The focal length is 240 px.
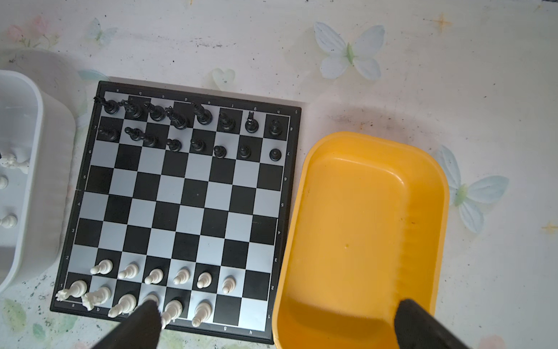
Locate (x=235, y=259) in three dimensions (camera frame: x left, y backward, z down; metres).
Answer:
(0.056, -0.307, 0.101)

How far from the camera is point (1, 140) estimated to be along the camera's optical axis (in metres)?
0.335

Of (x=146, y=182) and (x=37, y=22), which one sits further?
(x=37, y=22)

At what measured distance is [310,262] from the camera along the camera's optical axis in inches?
12.54

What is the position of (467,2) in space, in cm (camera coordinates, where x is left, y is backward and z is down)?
(-28.5, -37.0, -24.4)

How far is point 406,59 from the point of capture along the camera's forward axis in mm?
358

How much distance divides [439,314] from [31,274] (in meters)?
0.510

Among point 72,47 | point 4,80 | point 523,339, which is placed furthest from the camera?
point 72,47

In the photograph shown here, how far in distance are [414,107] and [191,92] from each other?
317 millimetres

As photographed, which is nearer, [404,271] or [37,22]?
[404,271]

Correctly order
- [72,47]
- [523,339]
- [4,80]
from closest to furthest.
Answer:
1. [4,80]
2. [523,339]
3. [72,47]

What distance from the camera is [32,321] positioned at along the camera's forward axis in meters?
0.313

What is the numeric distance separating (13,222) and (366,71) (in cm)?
52.3

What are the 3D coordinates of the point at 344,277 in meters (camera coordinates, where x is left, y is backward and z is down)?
(-0.085, -0.317, 0.126)

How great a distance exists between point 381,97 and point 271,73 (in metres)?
0.162

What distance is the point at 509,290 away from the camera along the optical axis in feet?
1.053

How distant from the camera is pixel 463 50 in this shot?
360 mm

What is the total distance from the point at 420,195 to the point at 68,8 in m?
0.564

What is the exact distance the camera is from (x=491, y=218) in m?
0.332

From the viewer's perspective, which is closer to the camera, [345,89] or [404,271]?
[404,271]

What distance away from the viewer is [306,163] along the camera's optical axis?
0.272 m

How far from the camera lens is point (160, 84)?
1.155 feet

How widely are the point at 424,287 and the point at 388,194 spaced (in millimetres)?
110
